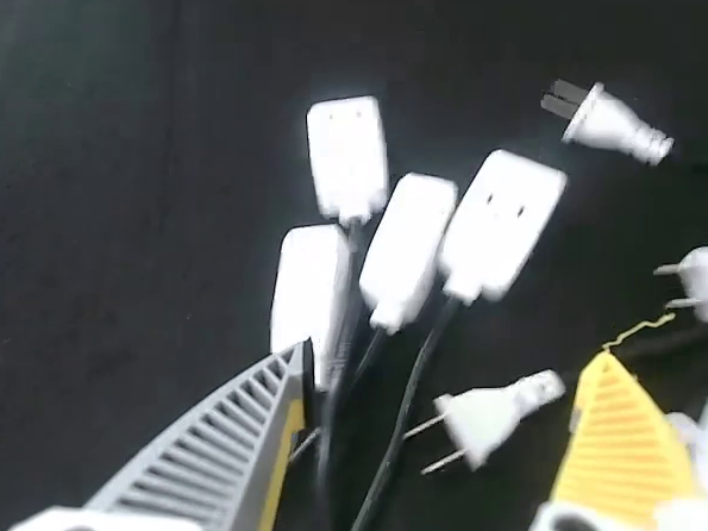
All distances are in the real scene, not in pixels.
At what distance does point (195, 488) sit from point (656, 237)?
197 millimetres

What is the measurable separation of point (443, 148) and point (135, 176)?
14.5cm

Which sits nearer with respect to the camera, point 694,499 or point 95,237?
point 694,499

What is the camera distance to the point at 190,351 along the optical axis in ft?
0.703

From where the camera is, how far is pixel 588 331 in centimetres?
20.1

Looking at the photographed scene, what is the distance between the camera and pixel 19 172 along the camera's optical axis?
26.6 centimetres

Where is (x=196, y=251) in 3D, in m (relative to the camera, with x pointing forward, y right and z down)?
(0.234, -0.069, -0.006)

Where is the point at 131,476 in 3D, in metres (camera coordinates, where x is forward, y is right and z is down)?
(0.083, -0.035, 0.033)

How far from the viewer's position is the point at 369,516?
182 mm

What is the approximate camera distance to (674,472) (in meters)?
0.087

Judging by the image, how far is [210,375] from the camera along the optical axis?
209mm

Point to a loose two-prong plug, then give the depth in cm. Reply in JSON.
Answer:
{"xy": [486, 416], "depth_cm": 18.0}

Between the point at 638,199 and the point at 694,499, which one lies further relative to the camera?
the point at 638,199

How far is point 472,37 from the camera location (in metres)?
0.271

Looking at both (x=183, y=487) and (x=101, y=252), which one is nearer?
(x=183, y=487)

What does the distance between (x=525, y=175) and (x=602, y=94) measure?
7.2 centimetres

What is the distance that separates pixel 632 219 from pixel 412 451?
0.412 feet

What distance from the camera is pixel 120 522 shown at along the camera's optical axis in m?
0.072
